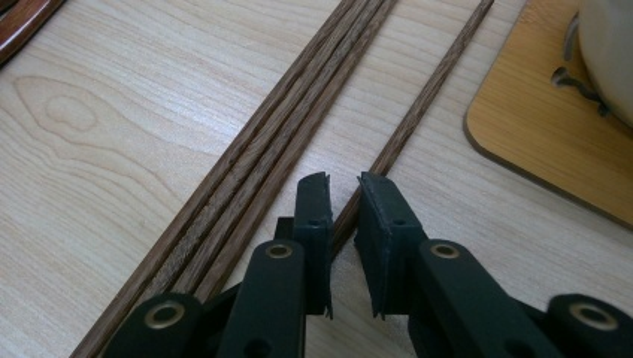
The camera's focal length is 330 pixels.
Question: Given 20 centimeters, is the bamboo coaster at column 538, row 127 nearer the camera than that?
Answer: Yes.

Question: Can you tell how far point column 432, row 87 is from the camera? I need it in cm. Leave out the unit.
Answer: 12.9

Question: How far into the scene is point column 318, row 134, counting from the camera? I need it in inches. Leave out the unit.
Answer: 4.9

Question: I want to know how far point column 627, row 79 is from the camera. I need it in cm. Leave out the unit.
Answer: 9.5

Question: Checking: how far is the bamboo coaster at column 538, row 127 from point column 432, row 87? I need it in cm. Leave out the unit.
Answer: 4.1

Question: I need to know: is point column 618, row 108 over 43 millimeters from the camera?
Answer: Yes.

